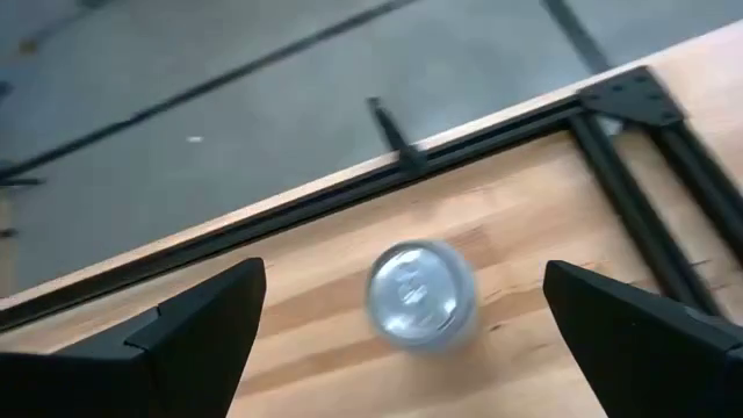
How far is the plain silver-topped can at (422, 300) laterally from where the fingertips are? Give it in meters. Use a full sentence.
The sideways correction needed to align the end effector with the plain silver-topped can at (422, 300) is 0.012 meters right.

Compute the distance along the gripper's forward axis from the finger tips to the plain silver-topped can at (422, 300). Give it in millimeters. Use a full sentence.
For the fingertips to be even with the plain silver-topped can at (422, 300), the arm must advance 74 millimeters.

